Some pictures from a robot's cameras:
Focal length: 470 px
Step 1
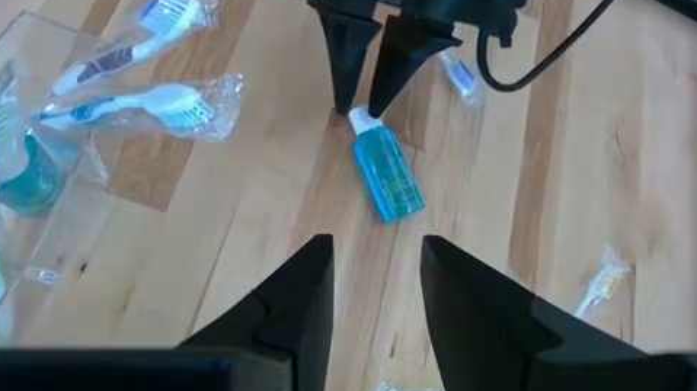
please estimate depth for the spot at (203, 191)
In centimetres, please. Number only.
32.6
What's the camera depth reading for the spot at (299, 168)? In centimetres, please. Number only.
35.2
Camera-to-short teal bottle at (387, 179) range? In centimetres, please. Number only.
35.3
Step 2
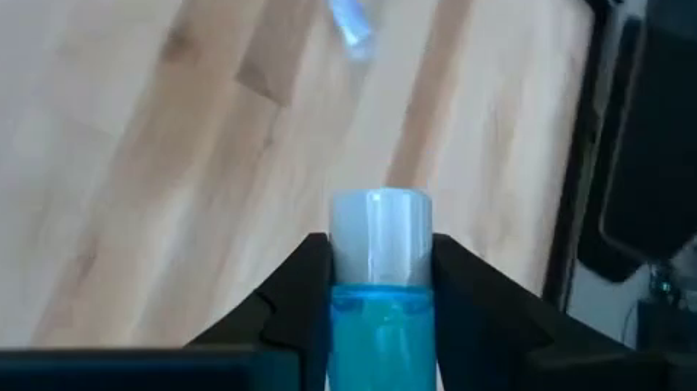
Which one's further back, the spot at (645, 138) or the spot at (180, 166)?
spot at (180, 166)
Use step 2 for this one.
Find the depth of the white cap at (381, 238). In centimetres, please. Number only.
9.3
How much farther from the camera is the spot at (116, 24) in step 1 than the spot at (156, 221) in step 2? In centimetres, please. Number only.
8.4
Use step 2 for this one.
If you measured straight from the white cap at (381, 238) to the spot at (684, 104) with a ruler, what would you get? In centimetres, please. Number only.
5.7
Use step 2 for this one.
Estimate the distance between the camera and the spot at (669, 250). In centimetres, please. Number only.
8.2
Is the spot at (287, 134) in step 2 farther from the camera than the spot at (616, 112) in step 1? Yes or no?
no
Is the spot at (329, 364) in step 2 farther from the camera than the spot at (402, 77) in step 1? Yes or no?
no
